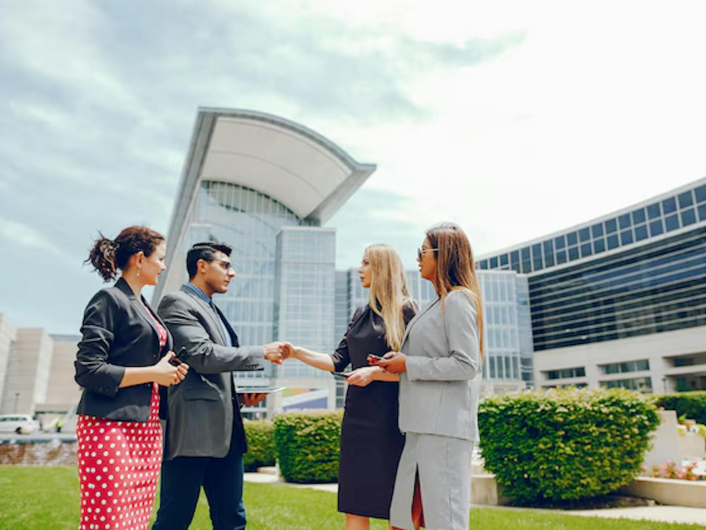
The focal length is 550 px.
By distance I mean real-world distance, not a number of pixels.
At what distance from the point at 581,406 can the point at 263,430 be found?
32.9ft

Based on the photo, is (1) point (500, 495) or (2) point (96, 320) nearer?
(2) point (96, 320)

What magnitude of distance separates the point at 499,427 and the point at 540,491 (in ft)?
2.93

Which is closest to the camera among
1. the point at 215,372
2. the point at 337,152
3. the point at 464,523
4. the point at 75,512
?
the point at 464,523

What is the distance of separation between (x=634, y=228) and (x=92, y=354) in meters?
57.0

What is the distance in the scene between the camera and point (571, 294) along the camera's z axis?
56.8 meters

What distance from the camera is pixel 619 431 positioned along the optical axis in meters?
6.64

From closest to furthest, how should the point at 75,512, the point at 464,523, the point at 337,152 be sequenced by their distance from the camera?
the point at 464,523
the point at 75,512
the point at 337,152

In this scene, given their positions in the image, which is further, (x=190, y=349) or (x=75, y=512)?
(x=75, y=512)

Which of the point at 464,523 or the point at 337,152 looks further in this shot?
the point at 337,152

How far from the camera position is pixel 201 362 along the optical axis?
8.97 ft

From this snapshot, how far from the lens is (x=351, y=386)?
2.87 m

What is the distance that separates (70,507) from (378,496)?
5.63m

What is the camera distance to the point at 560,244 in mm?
59479

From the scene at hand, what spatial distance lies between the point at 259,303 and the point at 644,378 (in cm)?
3509

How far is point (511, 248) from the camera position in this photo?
65.5 meters

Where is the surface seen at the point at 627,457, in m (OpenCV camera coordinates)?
(3.36, 2.36, 6.69)

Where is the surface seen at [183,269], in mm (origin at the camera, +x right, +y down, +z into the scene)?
(-15120, 441, 49680)

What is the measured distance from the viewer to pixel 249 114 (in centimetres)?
3709

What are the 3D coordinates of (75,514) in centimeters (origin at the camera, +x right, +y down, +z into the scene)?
(-304, 274, 615)

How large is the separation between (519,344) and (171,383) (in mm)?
57533

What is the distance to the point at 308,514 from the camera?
589 cm

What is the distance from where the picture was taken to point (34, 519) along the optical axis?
226 inches
